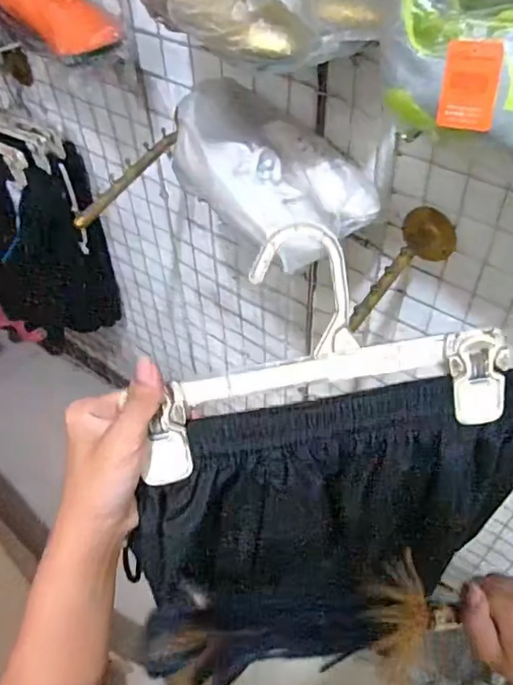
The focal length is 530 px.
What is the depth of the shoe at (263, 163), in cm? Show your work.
Edges: (181, 100), (349, 236)
Physical span parallel to the image plane ≈ 25.1 cm
Span in pixels = sqrt((349 - 181)^2 + (236 - 100)^2) = 216 px
Distance from the camera = focal length * physical span / span in pixels = 530 * 25.1 / 216 = 61.6 cm
